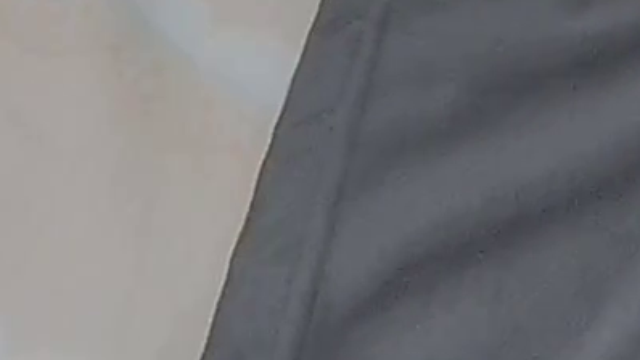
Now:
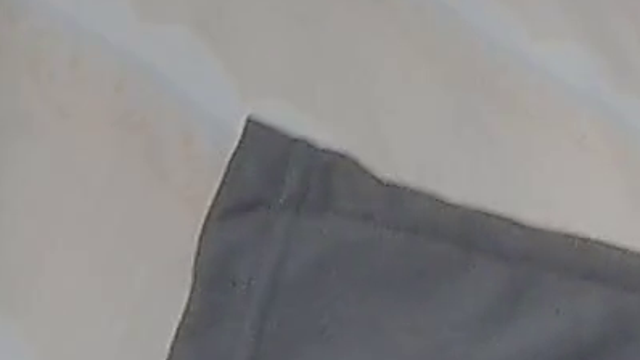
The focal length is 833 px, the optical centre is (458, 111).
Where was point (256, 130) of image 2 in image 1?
out of view
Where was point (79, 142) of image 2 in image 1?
out of view
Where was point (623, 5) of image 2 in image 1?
out of view
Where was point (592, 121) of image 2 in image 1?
out of view
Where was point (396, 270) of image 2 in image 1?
out of view
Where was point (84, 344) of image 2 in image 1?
out of view
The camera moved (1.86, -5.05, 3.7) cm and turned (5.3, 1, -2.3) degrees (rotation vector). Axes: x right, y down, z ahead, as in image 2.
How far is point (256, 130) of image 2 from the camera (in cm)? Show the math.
Same point in image 1: out of view, so can't triangulate
Depth by eye: about 17.4 cm
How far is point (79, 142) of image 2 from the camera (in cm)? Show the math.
Same point in image 1: out of view, so can't triangulate
Depth by eye: about 15.7 cm
